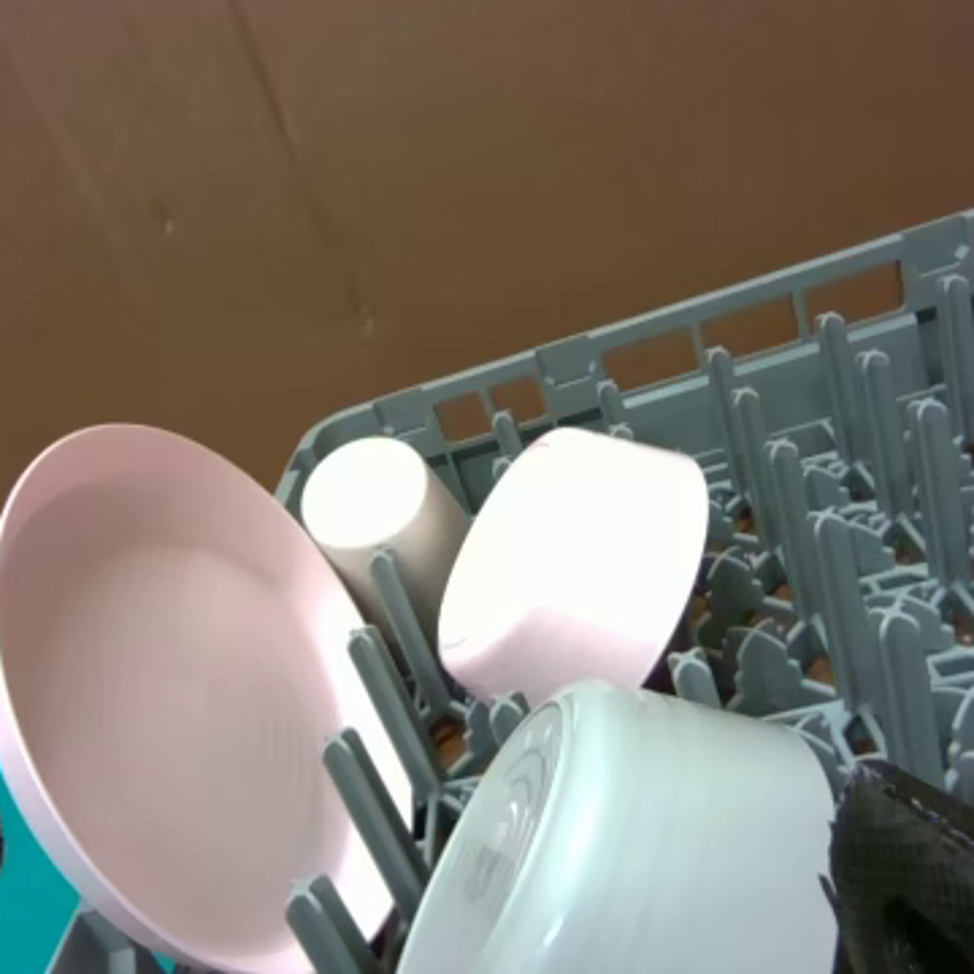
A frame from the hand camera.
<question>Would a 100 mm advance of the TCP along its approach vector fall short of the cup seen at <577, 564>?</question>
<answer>Yes.</answer>
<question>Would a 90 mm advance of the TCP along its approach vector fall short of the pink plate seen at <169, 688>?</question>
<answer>Yes.</answer>
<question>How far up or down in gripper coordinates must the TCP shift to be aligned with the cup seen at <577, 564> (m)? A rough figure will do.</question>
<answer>0.07 m down.</answer>
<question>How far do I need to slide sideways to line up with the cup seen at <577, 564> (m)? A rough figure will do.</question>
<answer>0.05 m right.</answer>
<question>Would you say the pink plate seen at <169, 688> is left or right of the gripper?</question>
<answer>Left.</answer>
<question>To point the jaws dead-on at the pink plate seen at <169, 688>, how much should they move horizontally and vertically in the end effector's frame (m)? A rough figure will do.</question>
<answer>0.08 m left; 0.12 m down.</answer>
